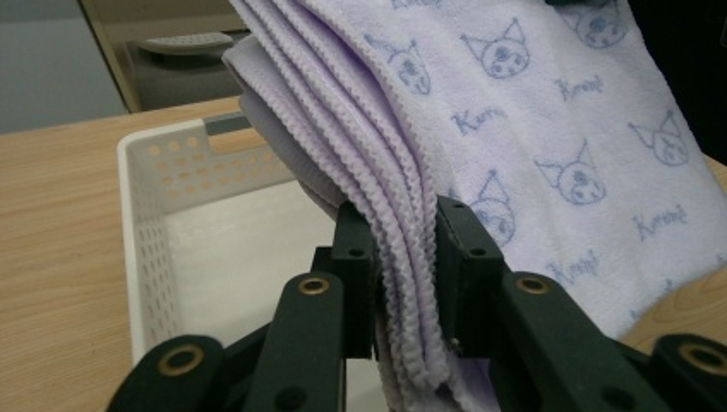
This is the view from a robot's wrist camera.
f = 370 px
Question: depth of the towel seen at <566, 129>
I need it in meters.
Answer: Somewhere near 0.147 m.

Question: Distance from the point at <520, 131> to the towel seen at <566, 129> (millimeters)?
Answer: Around 29 mm, point to point.

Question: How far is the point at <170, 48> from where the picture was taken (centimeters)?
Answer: Looks like 166.1 cm.

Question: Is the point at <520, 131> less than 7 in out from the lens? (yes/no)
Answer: yes

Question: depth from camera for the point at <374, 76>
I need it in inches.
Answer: 3.8 in.

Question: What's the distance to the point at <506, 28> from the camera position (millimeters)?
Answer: 151 mm or so.

